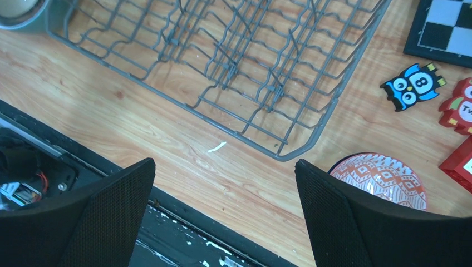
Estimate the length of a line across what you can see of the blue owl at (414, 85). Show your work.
True span ≈ 5.1 cm
Edges: (404, 70), (423, 100)
Apparent span = sqrt((423 - 404)^2 + (100 - 70)^2) = 36 px
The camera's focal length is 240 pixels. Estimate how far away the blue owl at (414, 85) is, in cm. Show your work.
Depth = focal length * true span / apparent span = 240 * 5.1 / 36 = 34.0 cm
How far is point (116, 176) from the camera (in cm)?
10.9
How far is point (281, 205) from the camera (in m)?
0.377
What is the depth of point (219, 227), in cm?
40.1
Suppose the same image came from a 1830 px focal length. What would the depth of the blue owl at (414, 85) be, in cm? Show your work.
Depth = focal length * true span / apparent span = 1830 * 5.1 / 36 = 259.2 cm
